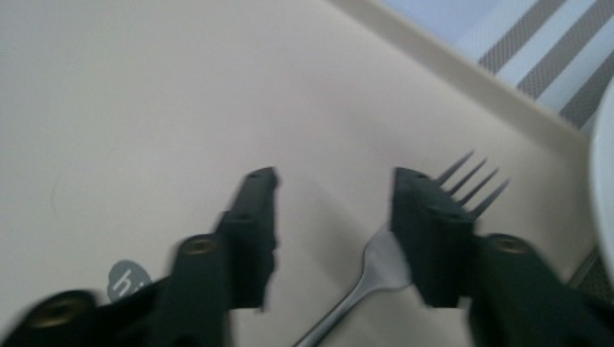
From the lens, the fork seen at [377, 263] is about 130 millimetres away.
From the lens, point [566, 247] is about 125 millimetres away.
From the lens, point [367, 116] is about 156 millimetres away.
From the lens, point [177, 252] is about 66 millimetres away.
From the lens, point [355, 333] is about 121 millimetres away.
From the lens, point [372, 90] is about 161 millimetres away.
